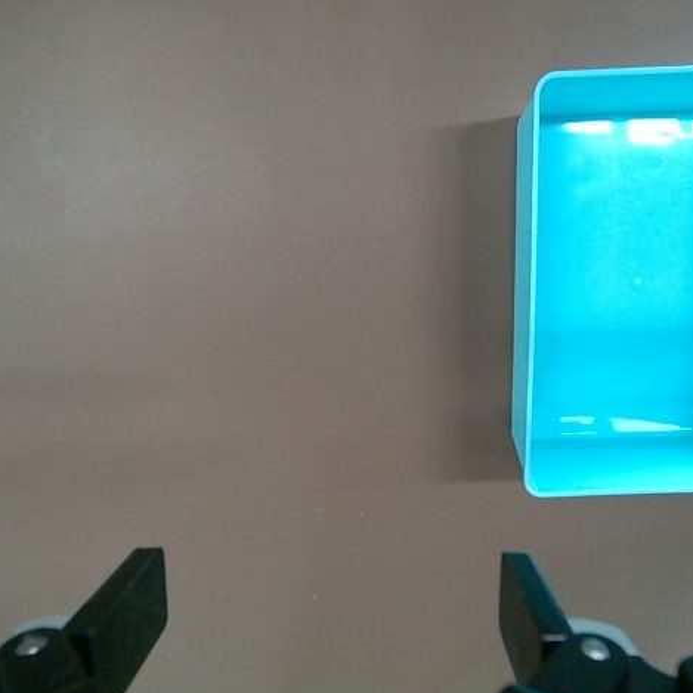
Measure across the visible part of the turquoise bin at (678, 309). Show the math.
Physical size ~ 31.5 cm
Edge pixels: (678, 67), (678, 491)
Size in the image = 491 - 67 = 424 px
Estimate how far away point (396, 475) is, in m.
0.570
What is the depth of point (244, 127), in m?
0.499
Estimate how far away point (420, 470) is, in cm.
56.9
